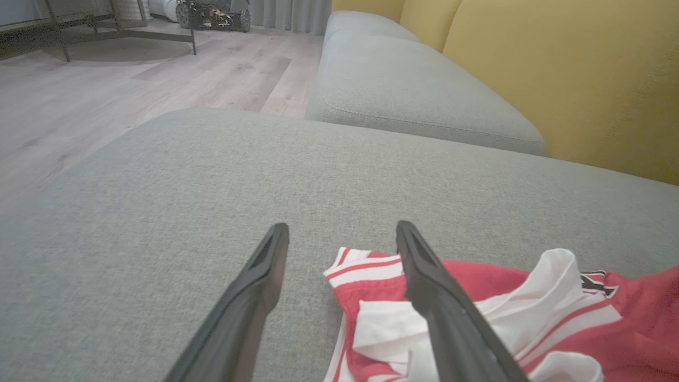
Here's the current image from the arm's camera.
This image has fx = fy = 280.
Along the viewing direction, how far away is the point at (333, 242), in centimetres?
21.1 cm
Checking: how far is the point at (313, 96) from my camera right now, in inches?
26.3 in
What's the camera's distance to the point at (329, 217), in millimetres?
232 mm
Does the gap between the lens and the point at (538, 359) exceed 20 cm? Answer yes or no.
No
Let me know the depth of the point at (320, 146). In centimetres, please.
33.8 cm
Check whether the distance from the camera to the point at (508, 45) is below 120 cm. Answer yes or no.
Yes
